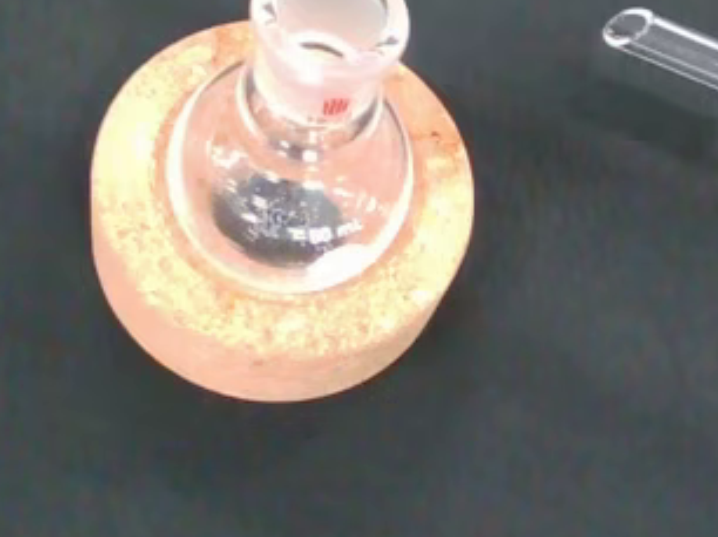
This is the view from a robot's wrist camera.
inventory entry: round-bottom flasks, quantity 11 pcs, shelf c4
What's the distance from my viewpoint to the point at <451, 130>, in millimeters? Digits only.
311
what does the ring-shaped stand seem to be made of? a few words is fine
cork, by the look of it
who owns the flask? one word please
unknown
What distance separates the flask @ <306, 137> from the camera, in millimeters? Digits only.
266
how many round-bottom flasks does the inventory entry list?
the entry lists 11 pcs.
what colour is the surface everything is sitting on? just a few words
dark grey, nearly black
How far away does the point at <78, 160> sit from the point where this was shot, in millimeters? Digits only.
324
